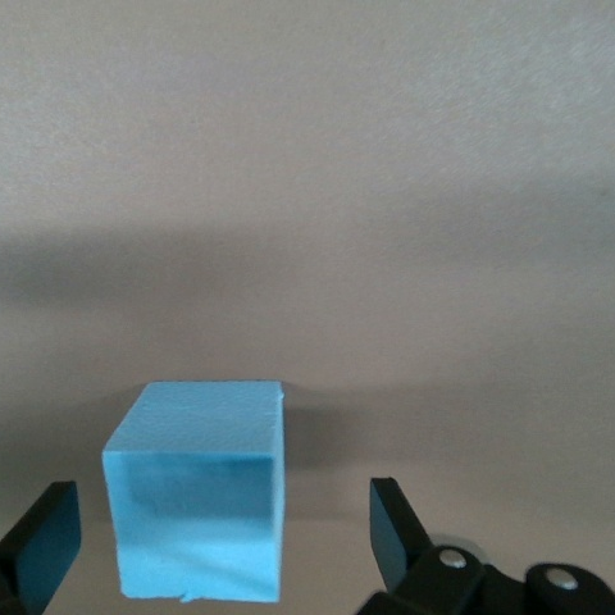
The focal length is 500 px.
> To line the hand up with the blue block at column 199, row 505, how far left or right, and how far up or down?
0.008 meters to the left and 0.003 meters down
